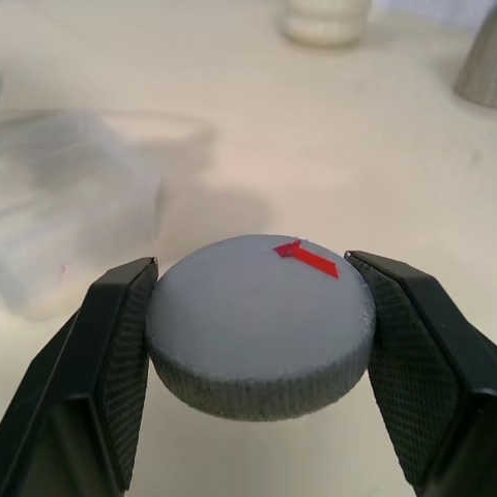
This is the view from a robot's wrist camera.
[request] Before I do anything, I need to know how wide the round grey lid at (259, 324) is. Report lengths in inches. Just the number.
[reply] 1.7
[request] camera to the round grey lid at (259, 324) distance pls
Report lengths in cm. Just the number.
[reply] 7.8
